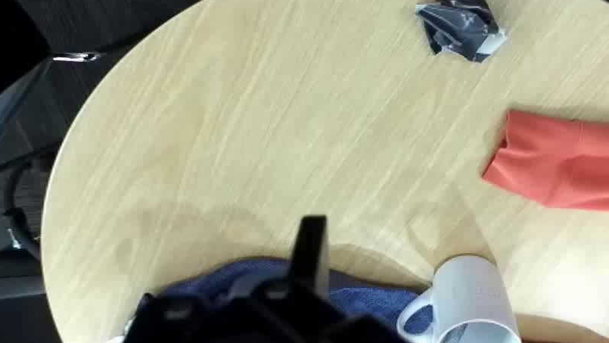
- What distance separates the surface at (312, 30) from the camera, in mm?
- 558 mm.
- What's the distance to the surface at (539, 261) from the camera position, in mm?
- 631 mm.
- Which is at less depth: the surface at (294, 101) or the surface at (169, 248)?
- The surface at (294, 101).
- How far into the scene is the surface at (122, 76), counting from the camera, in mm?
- 616 mm.
